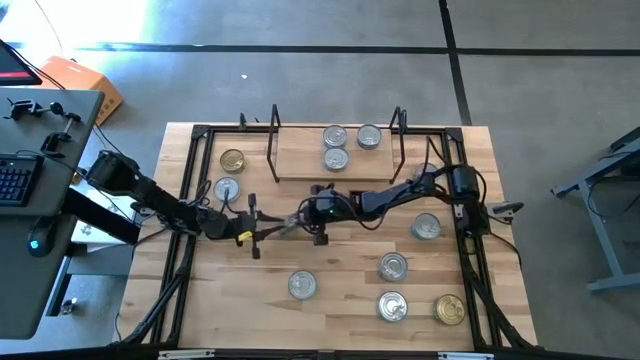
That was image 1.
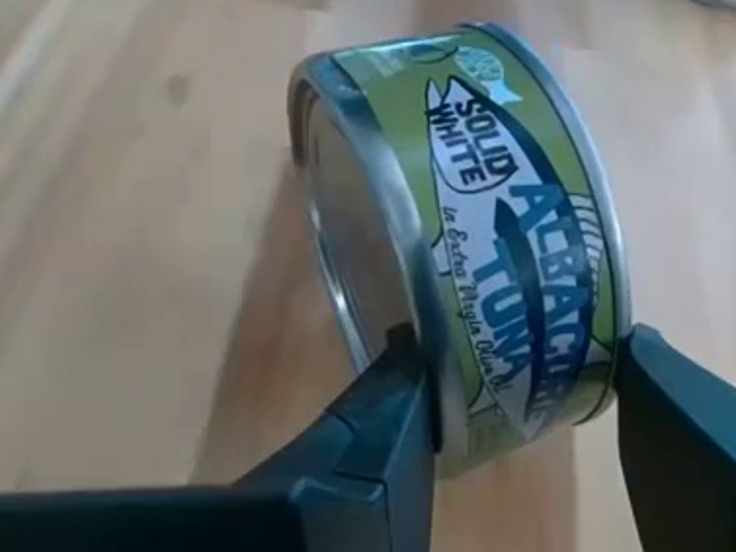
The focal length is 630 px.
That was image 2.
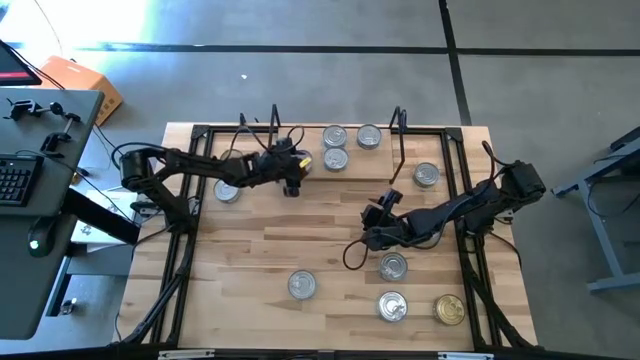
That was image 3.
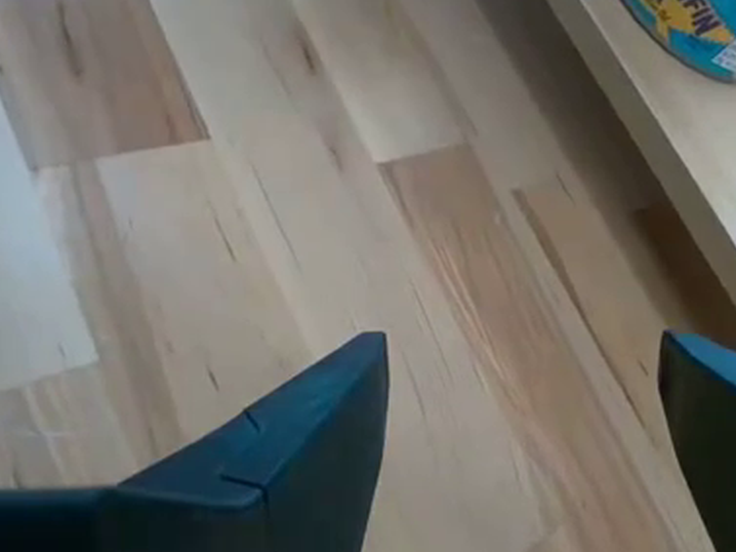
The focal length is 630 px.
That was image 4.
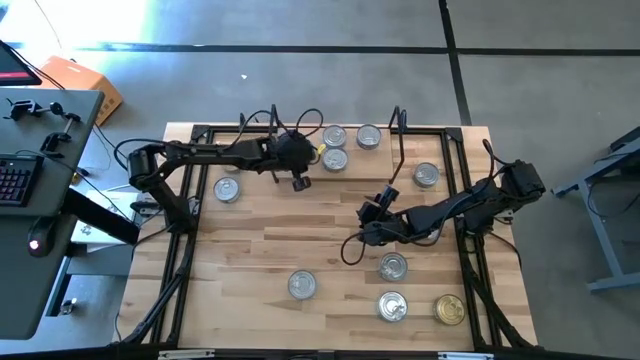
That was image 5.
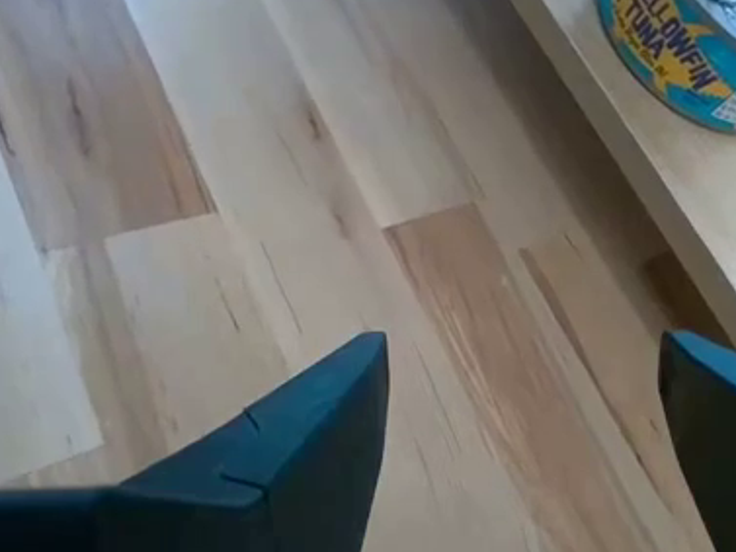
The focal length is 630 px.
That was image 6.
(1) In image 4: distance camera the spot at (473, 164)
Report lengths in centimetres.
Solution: 21 cm.
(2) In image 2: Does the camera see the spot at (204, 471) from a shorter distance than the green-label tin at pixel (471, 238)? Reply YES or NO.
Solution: NO.
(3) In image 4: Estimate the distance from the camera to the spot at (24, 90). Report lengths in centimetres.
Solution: 17 cm.
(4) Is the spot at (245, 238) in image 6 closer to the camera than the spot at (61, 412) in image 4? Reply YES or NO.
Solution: NO.
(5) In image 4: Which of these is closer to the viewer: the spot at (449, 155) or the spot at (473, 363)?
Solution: The spot at (473, 363).
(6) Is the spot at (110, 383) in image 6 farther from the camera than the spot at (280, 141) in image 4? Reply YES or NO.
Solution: NO.
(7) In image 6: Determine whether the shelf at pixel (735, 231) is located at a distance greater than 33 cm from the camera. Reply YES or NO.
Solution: NO.
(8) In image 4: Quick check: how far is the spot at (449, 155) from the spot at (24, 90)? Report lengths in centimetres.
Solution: 12 cm.
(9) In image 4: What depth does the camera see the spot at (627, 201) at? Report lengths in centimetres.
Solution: 23 cm.
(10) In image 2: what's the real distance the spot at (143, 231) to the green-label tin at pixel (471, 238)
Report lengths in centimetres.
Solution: 12 cm.
